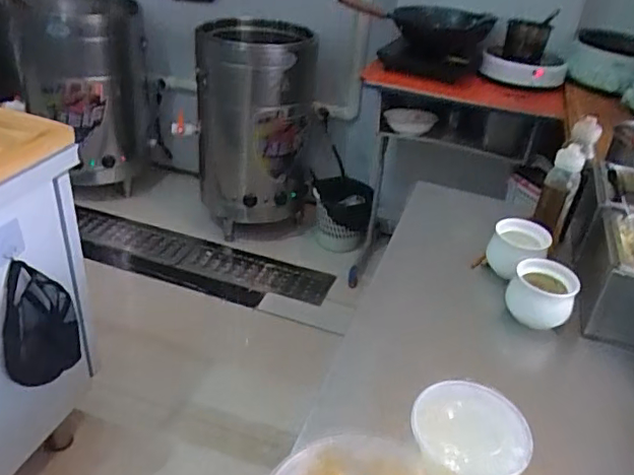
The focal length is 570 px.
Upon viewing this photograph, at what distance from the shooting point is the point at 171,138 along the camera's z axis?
101.11 inches

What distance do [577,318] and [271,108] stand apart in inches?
60.21

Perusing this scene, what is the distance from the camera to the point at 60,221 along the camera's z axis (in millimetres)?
1146

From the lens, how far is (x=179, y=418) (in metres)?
1.653

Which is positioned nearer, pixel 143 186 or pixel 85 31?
pixel 85 31

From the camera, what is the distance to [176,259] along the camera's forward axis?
2.277 metres

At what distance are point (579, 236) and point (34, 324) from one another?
3.434 feet

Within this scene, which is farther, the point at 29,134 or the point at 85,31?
the point at 85,31

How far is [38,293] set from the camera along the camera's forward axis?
1.124 metres

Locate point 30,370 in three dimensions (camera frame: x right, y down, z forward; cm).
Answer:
(-57.9, 27.1, 115.8)

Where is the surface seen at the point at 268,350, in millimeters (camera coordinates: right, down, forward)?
(-180, 423, 2138)

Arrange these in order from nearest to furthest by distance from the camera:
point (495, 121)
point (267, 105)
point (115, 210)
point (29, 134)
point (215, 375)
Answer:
point (29, 134) → point (215, 375) → point (495, 121) → point (267, 105) → point (115, 210)

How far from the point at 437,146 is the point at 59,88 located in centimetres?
142.6

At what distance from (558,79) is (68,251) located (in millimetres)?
1564

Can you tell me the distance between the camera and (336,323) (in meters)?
2.101

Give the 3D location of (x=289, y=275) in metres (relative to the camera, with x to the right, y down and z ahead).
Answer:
(-0.113, 0.154, 2.306)

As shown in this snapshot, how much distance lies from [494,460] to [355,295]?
1586 mm

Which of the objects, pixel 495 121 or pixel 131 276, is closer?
pixel 495 121

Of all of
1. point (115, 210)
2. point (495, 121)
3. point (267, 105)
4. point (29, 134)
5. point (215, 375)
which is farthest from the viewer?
point (115, 210)

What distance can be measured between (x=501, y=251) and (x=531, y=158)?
1147 mm

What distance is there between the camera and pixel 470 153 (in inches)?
81.32

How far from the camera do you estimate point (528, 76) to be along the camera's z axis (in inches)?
71.45

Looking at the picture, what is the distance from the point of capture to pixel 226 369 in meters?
1.722
